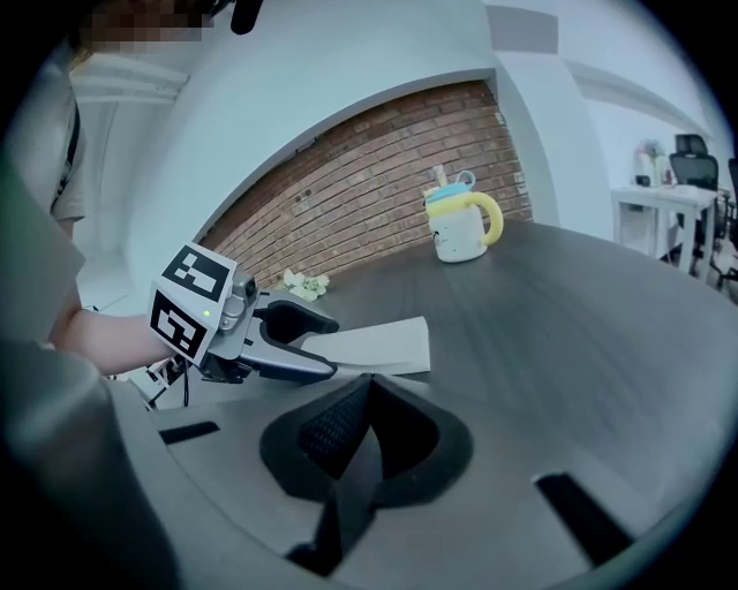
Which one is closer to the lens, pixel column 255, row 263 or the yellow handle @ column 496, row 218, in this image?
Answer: The yellow handle @ column 496, row 218
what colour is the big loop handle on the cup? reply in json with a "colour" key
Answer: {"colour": "yellow"}
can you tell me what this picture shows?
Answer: a fisheye view from a gripper over a dark table, with another gripper with black and white markers holding a flat pale piece of something, a cup with a handle further back, and a brick wall behind.
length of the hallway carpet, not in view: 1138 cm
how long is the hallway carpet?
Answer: 1138 cm
